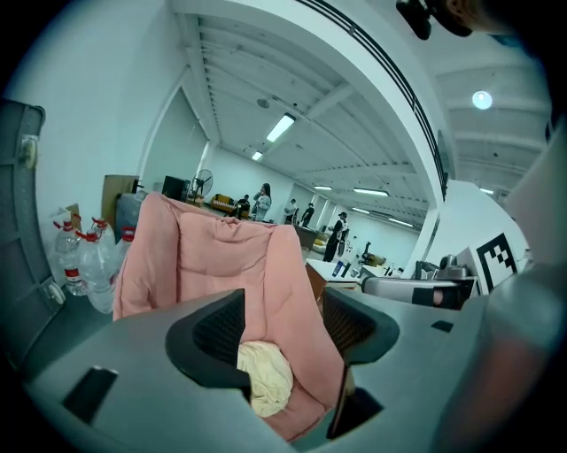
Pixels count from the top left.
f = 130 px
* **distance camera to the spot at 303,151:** 402.9 cm
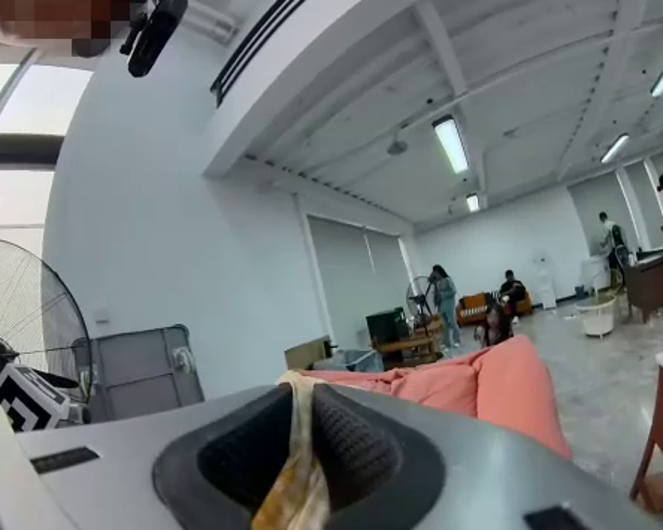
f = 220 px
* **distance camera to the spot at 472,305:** 570.4 cm
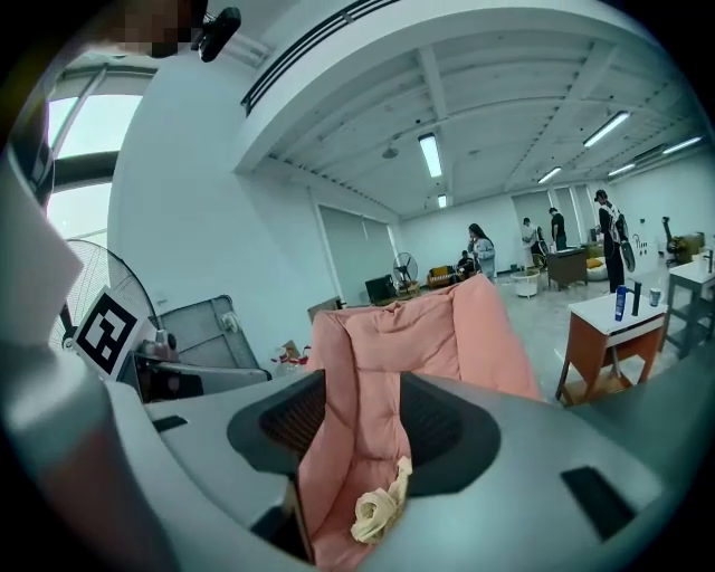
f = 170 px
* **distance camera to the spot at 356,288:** 359.7 cm
